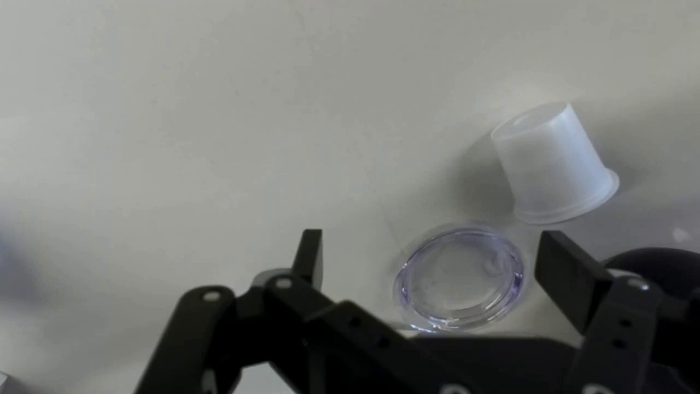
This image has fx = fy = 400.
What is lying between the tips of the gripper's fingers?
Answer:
a clear round lid
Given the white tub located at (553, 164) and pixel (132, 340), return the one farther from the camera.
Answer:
Pixel (132, 340).
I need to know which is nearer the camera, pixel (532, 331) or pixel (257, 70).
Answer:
Pixel (257, 70) is in front.
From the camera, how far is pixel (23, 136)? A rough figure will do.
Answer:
21 cm or so.
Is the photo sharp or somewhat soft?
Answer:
The photo is somewhat soft, with little fine detail.
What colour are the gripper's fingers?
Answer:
black
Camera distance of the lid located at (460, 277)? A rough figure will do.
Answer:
I'd estimate 26 cm.
